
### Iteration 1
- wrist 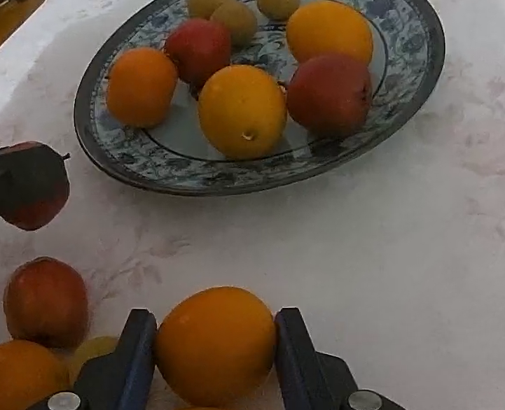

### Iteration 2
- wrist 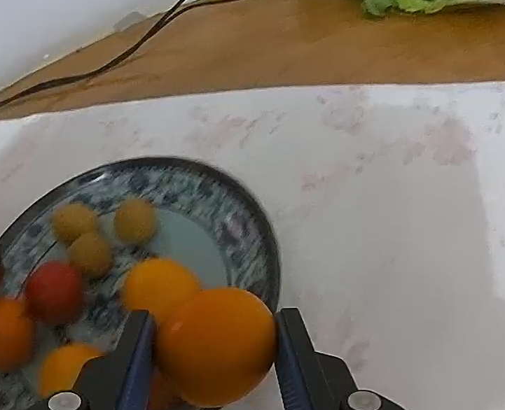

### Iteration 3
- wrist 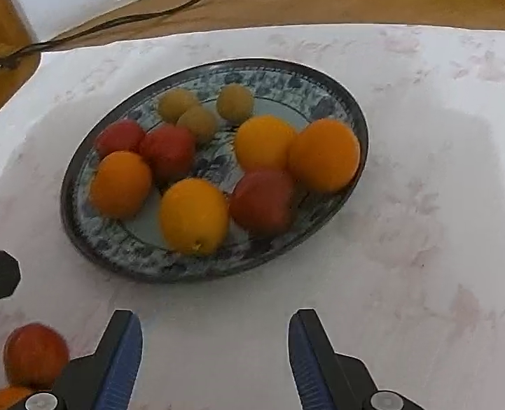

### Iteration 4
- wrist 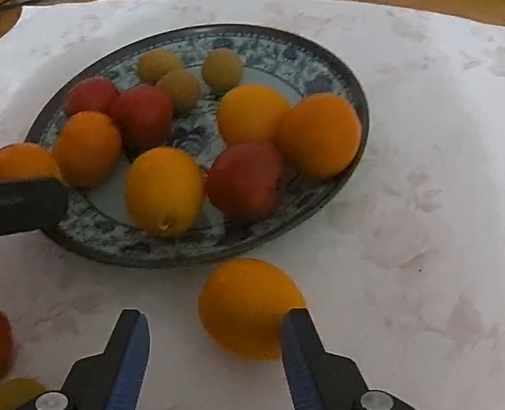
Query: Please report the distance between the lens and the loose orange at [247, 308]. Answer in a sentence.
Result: The camera sees the loose orange at [247, 308] at a depth of 12.0 cm.
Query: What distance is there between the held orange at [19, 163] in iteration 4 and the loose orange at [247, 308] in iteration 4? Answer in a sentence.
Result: The held orange at [19, 163] in iteration 4 and the loose orange at [247, 308] in iteration 4 sit about 10.3 cm from each other.
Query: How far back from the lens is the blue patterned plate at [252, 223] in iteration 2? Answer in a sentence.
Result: The camera is separated from the blue patterned plate at [252, 223] in iteration 2 by 20.5 cm.
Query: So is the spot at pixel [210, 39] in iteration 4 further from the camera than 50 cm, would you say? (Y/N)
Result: N.
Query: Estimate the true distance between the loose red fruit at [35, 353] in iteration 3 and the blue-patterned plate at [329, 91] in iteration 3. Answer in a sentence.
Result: As the crow flies, the loose red fruit at [35, 353] in iteration 3 to the blue-patterned plate at [329, 91] in iteration 3 is 21.0 cm.
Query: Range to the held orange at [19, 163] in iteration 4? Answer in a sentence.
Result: The held orange at [19, 163] in iteration 4 appears at a camera distance of 14.9 cm.
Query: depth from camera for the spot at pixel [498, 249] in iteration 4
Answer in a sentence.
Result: As far as I can tell, the spot at pixel [498, 249] in iteration 4 is 15.9 cm from the camera.
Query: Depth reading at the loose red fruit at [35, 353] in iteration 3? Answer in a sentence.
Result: As far as I can tell, the loose red fruit at [35, 353] in iteration 3 is 15.8 cm from the camera.
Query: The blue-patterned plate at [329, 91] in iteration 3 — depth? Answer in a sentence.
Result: In camera coordinates, the blue-patterned plate at [329, 91] in iteration 3 has a depth of 24.9 cm.
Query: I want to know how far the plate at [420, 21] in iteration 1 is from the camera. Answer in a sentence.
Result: The distance from the camera to the plate at [420, 21] in iteration 1 is 17.3 cm.
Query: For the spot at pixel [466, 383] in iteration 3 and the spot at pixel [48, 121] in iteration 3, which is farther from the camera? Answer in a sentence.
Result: Of the spot at pixel [466, 383] in iteration 3 and the spot at pixel [48, 121] in iteration 3, the one with the larger depth is the spot at pixel [48, 121] in iteration 3.
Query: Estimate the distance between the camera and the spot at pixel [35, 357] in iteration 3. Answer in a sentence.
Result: The estimated depth of the spot at pixel [35, 357] in iteration 3 from the camera is 15.8 cm.
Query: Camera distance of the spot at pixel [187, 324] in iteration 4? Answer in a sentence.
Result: Along the camera's viewing axis, the spot at pixel [187, 324] in iteration 4 is 15.6 cm out.
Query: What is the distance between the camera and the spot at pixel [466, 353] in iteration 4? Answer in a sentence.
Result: The spot at pixel [466, 353] in iteration 4 has a depth from the camera of 13.5 cm.
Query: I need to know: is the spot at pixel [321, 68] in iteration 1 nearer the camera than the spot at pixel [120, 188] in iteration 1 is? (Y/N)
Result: Y.
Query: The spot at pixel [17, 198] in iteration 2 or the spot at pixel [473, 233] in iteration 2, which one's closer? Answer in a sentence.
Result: Of the two, the spot at pixel [473, 233] in iteration 2 and the spot at pixel [17, 198] in iteration 2, the one nearest the camera is the spot at pixel [473, 233] in iteration 2.
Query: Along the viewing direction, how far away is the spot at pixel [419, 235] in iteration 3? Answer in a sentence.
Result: The spot at pixel [419, 235] in iteration 3 lies at roughly 19.0 cm from the camera.
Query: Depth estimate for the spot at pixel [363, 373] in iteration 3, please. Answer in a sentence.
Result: The picture puts the spot at pixel [363, 373] in iteration 3 at a depth of 9.1 cm.
